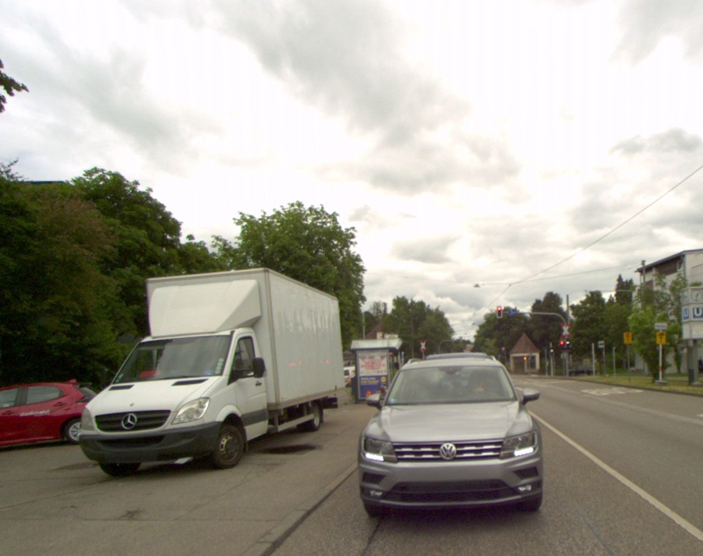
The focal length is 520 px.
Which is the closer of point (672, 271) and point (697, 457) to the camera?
point (697, 457)

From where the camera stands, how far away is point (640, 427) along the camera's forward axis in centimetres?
1099

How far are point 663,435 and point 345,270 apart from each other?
45.0 meters

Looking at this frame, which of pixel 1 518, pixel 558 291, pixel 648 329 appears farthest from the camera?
pixel 558 291

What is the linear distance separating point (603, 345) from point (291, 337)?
52.0 metres

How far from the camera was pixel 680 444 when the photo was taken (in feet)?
28.0

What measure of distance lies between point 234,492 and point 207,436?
1.00m

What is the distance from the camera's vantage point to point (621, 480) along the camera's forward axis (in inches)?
241

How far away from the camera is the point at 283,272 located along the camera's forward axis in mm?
50091

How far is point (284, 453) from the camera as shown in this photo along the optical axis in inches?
406

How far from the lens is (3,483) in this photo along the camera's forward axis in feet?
30.7

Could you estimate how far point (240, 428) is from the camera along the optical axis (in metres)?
8.61

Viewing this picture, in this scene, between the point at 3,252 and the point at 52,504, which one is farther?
the point at 3,252

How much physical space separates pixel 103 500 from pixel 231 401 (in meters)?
2.14

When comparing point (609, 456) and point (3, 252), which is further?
point (3, 252)

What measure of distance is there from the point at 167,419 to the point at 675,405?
15.6 metres

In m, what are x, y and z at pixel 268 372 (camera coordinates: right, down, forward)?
(-1.45, 1.75, 9.82)

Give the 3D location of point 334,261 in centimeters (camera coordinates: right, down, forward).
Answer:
(-118, -139, 5112)

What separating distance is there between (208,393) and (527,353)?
235 feet

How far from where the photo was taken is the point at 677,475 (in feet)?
20.5

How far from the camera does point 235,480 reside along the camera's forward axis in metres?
7.91

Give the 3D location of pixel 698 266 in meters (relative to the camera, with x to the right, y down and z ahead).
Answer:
(30.32, -1.39, 40.88)

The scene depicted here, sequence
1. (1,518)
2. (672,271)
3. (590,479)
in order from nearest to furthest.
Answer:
(590,479), (1,518), (672,271)
